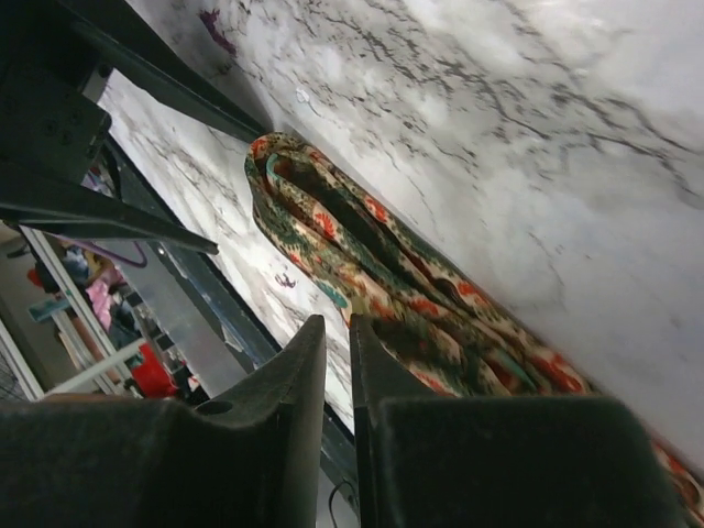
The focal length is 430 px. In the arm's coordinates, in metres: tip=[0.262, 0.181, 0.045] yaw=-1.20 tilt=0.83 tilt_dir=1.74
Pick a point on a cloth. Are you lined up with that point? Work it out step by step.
Cloth: at (377, 270)
Spot straight below the gripper: (353, 311)
Gap right in the image ≈ 0.004 m
Gap up in the image ≈ 0.018 m
Image right, in the arm's axes = (cos(yaw), sin(yaw)) = (cos(-1.20), sin(-1.20)) = (0.362, -0.932)
Image up, in the arm's axes = (-sin(yaw), cos(yaw)) = (0.932, 0.362)
Move = gap right × image right + gap up × image up = 0.004 × (0.362, -0.932) + 0.018 × (0.932, 0.362) = (0.018, 0.003) m
Goal = tip + move = (0.262, 0.181) + (0.018, 0.003) = (0.280, 0.184) m
Distance to move = √(0.018² + 0.003²) = 0.018 m
Lined up (within 0.02 m)? 0.018 < 0.02, so yes
